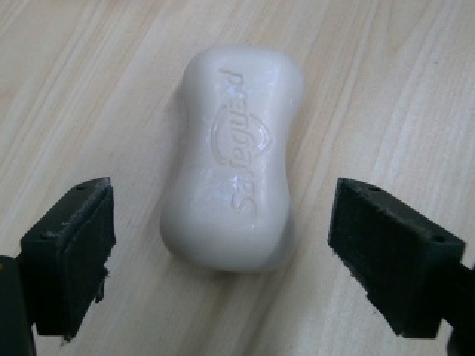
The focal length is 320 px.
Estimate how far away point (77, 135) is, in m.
0.159
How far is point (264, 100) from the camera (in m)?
0.122
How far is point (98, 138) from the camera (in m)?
0.158
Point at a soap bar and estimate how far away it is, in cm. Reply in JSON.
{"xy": [226, 226], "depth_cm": 11.1}
